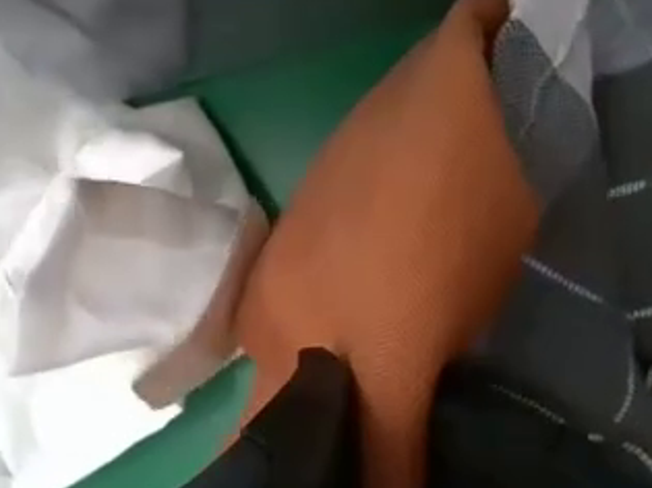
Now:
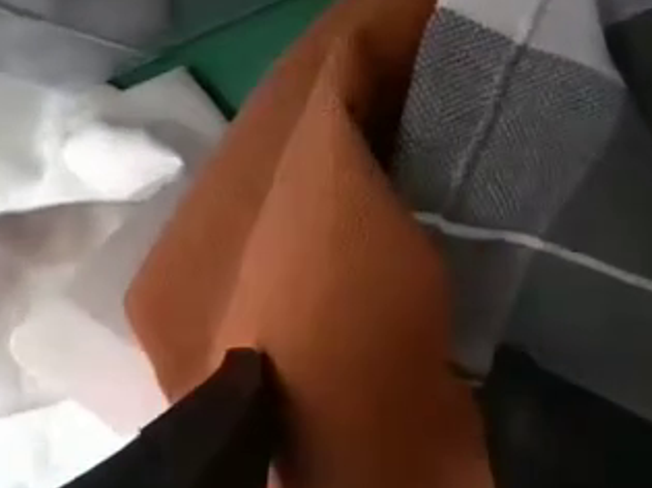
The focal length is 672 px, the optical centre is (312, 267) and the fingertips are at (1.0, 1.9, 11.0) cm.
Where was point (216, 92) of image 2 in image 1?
[219, 121]
